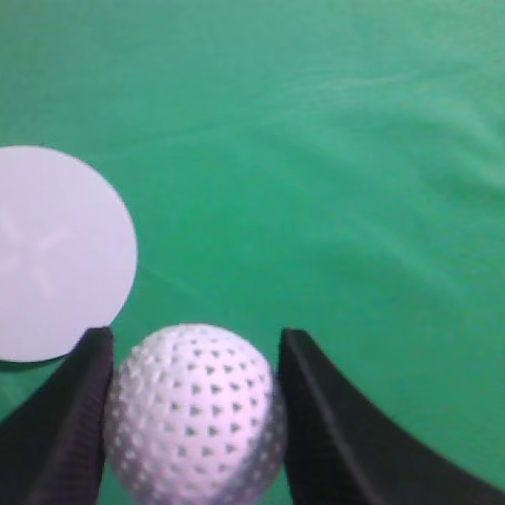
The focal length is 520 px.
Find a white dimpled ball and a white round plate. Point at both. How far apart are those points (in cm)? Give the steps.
White dimpled ball: at (196, 416), depth ~ 9.4 cm
White round plate: at (23, 249), depth ~ 28.4 cm
Offset across the image ~ 9.6 cm
Depth offset = 28.4 - 9.4 = 19.0 cm
Total distance = sqrt(offset across the image**2 + depth offset**2) = sqrt(9.6**2 + 19.0**2) = 21.3 cm
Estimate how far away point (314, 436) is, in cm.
8.6
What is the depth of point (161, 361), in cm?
10.1
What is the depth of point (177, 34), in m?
0.292
